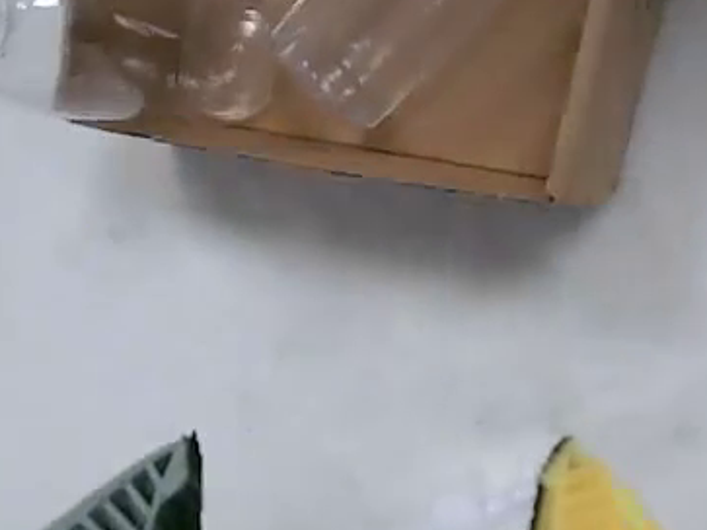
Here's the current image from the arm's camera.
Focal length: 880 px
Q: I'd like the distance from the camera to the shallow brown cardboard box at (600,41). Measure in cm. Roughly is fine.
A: 20
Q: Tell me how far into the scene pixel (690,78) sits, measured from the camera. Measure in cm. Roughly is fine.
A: 24
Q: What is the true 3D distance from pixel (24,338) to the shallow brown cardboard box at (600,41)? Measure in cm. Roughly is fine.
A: 25
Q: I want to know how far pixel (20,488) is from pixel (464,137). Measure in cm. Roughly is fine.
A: 23
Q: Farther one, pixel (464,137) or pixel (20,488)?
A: pixel (20,488)
